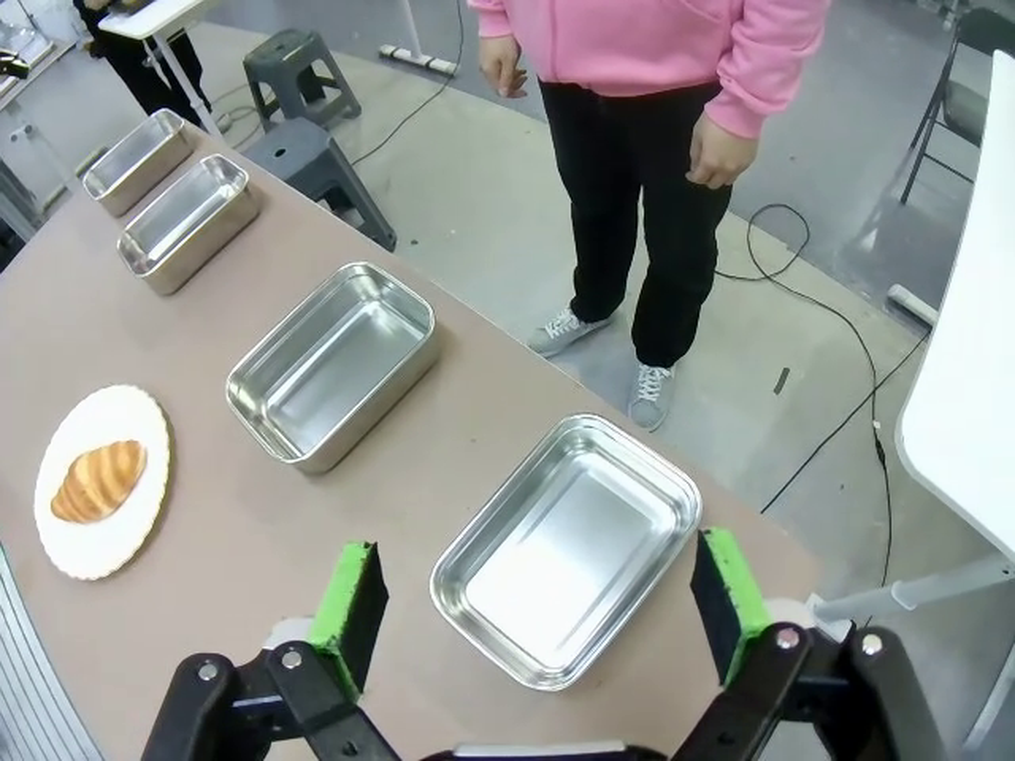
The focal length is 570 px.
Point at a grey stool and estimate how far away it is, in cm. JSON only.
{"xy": [279, 64], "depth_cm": 175.3}
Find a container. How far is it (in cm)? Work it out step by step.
Pixel: (354, 347)
Edge pixels: (260, 441), (411, 290)
Size in the image = sqrt((411 - 260)^2 + (441 - 290)^2) = 214 px
Actual size ≈ 19.4 cm
Distance = focal length * actual size / size in the image = 570 * 19.4 / 214 = 51.7 cm
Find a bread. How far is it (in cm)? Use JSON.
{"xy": [100, 479], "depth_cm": 47.2}
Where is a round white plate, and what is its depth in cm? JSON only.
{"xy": [118, 413], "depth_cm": 53.8}
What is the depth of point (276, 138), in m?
1.458
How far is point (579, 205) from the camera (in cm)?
114.2
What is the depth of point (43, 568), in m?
0.475
